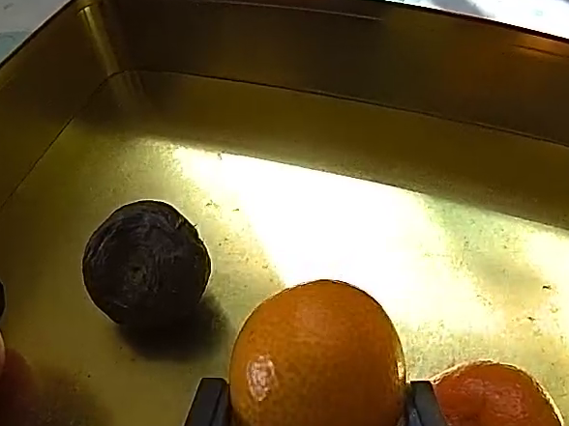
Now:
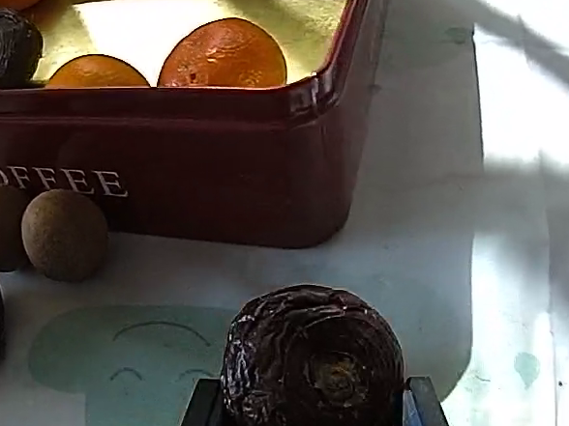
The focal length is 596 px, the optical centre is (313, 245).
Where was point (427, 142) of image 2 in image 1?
out of view
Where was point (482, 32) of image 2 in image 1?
out of view
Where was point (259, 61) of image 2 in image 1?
out of view
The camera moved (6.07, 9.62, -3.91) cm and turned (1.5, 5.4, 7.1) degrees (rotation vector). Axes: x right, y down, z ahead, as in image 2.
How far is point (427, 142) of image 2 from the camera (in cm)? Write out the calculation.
Match in image 1: out of view, so can't triangulate
Depth ≈ 17.9 cm
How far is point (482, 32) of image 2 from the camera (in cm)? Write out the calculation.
Match in image 1: out of view, so can't triangulate
Depth ≈ 21.7 cm
